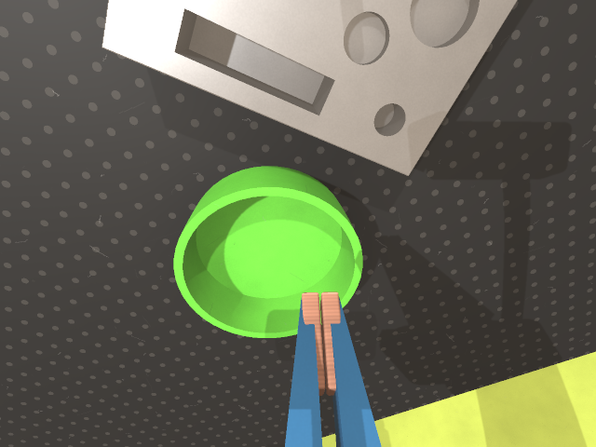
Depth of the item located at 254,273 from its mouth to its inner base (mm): 32
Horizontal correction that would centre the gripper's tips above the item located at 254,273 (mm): 39
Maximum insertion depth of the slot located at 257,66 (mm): 27
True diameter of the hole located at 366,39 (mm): 19
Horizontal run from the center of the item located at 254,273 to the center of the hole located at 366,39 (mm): 131
